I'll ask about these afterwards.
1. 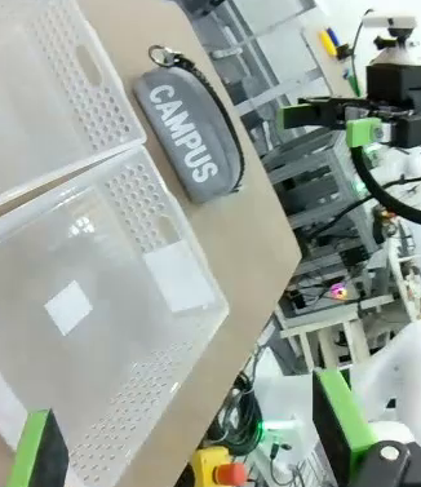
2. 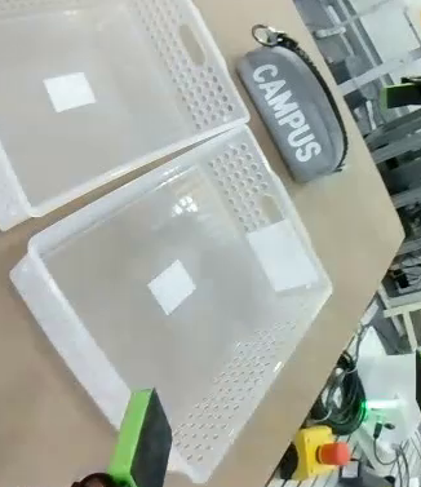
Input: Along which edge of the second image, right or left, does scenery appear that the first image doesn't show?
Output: Left.
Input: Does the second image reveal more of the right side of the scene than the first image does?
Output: No.
